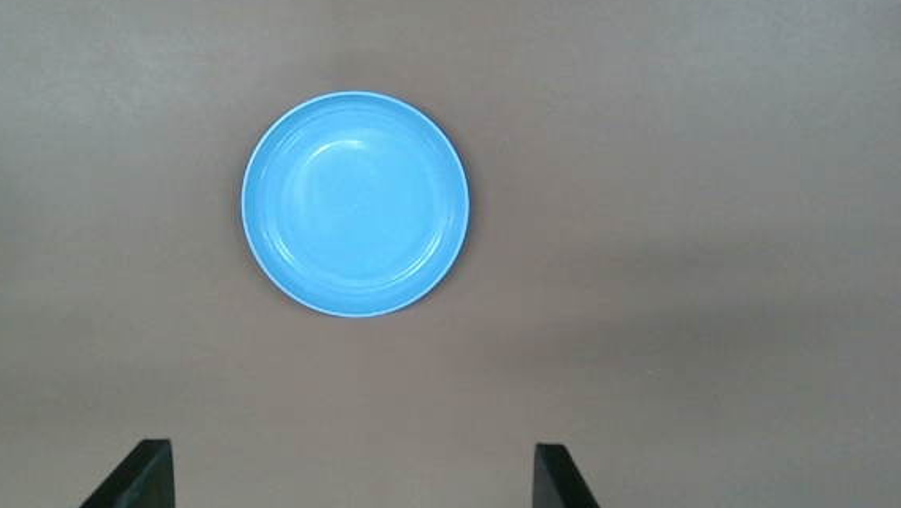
[request] how far is the blue plate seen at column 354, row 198 in front of gripper along the direction its pointing
Use centimeters.
[reply] 39.7
[request] How should I move, left or right, to get my gripper in line with the blue plate?
[reply] left
